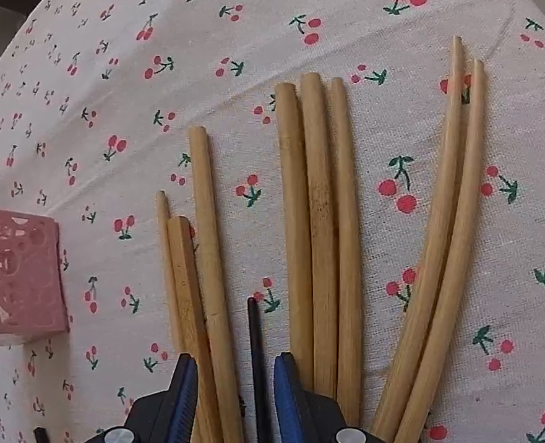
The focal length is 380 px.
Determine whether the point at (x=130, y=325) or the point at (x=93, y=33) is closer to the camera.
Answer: the point at (x=130, y=325)
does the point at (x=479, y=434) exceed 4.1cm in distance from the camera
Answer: yes
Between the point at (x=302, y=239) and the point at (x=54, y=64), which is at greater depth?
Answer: the point at (x=54, y=64)
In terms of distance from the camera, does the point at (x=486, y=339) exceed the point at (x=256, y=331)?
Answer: no
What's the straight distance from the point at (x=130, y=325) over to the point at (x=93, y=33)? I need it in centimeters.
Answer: roughly 19.0cm
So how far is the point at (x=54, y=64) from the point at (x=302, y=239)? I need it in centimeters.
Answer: roughly 23.5cm
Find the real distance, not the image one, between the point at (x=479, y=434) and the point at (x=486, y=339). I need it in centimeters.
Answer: roughly 2.9cm
